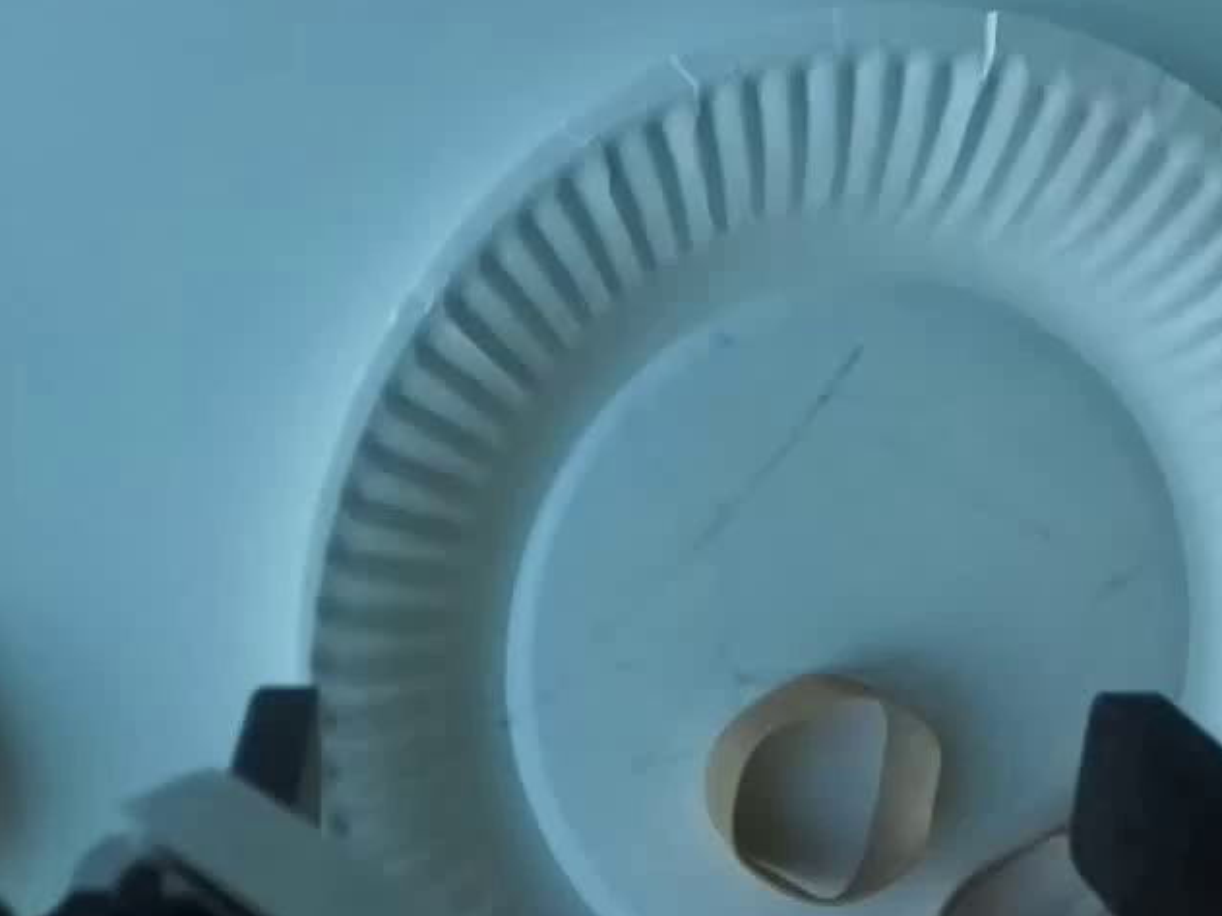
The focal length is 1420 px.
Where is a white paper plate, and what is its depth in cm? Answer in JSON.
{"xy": [882, 392], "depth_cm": 26.5}
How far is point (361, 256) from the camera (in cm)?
24.1
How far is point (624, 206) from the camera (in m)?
0.251
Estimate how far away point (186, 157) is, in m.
0.233
